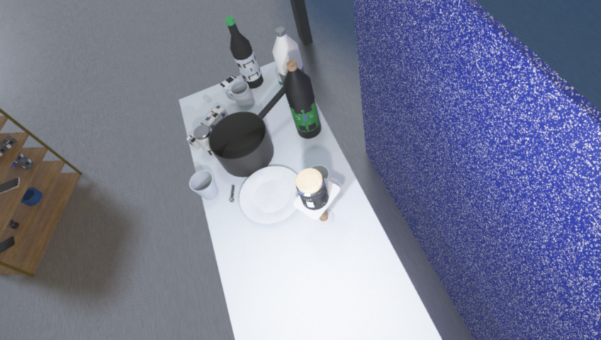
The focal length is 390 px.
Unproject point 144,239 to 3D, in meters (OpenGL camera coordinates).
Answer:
(-0.957, -0.430, -2.374)

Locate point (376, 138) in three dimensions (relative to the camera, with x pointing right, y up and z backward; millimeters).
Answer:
(398, 165, -2016)

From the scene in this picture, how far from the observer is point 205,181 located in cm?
131.1

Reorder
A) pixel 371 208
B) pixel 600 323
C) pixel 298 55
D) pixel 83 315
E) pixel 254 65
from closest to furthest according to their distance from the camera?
pixel 600 323 → pixel 371 208 → pixel 298 55 → pixel 254 65 → pixel 83 315

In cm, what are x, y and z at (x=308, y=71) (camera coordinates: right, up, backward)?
(6.1, 73.9, -288.2)

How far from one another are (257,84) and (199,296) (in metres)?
1.245

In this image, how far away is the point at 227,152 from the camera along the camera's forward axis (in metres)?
1.394

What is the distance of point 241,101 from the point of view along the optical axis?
4.765 ft

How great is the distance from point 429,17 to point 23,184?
8.148 ft

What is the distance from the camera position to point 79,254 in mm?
2408

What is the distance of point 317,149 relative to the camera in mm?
1332

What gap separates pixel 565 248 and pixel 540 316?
1.123 feet

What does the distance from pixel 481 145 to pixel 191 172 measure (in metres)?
1.988

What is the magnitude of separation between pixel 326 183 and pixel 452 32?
49.5 centimetres

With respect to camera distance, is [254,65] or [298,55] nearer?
[298,55]

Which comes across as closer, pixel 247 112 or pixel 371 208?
pixel 371 208

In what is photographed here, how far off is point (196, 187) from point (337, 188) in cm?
50.1

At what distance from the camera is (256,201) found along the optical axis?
126.2cm

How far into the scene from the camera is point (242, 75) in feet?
4.926

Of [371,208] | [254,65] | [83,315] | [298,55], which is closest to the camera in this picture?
[371,208]

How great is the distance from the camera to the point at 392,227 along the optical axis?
6.932 feet

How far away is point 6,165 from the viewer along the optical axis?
2.241m

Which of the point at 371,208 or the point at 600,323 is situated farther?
the point at 371,208
